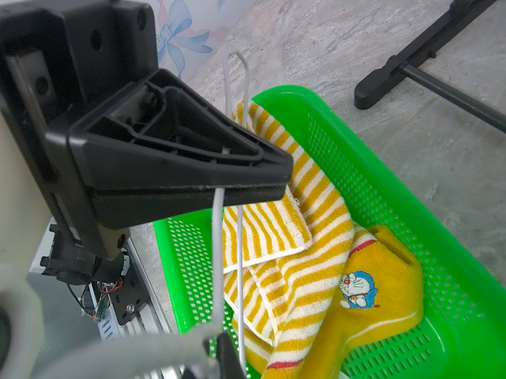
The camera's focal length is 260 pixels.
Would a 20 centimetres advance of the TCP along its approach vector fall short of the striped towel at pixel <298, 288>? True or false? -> false
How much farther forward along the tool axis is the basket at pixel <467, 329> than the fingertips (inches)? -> 3.5 inches
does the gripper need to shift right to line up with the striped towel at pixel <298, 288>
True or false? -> true
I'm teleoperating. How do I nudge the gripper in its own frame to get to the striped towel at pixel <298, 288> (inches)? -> right by 3.0 inches, down by 4.0 inches, forward by 5.2 inches
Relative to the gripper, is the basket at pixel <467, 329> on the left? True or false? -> false
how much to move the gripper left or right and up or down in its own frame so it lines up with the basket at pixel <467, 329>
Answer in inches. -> right by 8.2 inches, down by 4.0 inches
